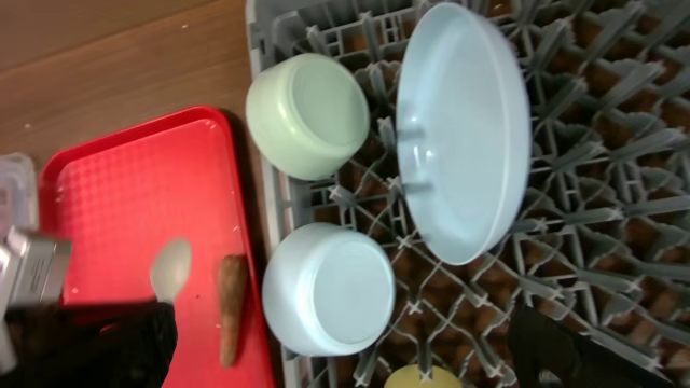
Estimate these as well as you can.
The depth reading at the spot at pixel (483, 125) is 9.7 inches.
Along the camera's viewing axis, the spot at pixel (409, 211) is 14.6 inches out.
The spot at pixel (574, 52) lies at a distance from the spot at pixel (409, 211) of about 9.2 inches.
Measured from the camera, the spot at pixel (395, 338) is 14.3 inches away.
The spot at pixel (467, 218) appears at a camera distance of 11.0 inches.
